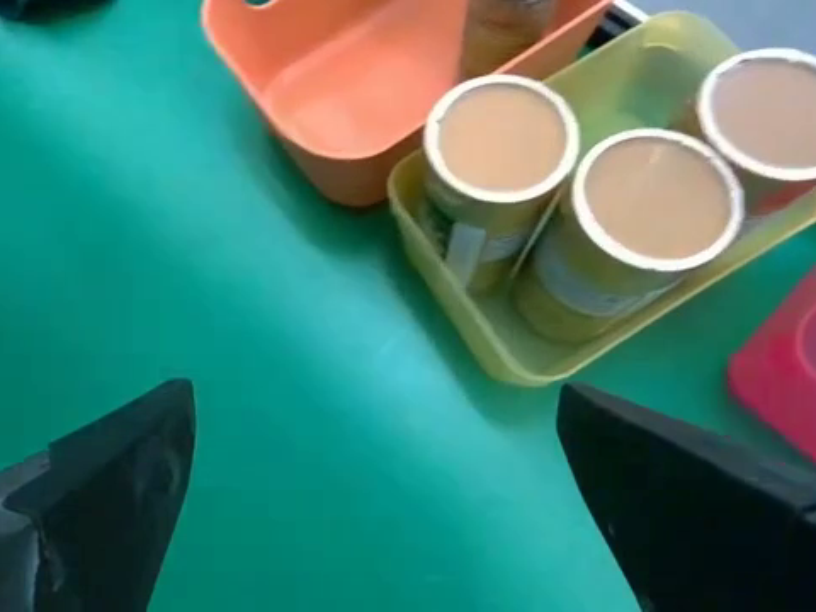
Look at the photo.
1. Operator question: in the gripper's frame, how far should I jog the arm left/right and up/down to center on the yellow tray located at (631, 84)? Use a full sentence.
The sideways and vertical offset from the gripper's axis to the yellow tray located at (631, 84) is 15.9 centimeters to the right and 6.5 centimeters up.
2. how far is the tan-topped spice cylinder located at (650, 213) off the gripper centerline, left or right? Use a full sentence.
Measured left/right from the fingertips, the tan-topped spice cylinder located at (650, 213) sits 10.6 centimeters to the right.
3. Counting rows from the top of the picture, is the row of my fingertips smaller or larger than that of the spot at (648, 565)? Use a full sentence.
The row number is smaller for the fingertips.
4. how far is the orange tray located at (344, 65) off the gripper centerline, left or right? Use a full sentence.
Measured left/right from the fingertips, the orange tray located at (344, 65) sits 0.3 centimeters to the left.
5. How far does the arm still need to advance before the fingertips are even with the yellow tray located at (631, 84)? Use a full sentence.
In the pointing direction, the distance still to close between the jaws and the yellow tray located at (631, 84) is 24.1 centimeters.
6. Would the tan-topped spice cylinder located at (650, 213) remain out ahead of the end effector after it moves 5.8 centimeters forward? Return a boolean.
true
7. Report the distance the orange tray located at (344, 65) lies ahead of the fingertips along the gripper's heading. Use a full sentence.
Along the tool axis, the orange tray located at (344, 65) sits beyond the tool tip by 30.5 centimeters.
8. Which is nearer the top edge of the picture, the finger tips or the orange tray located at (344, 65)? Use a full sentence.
The orange tray located at (344, 65) is nearer the top of the picture than the finger tips.
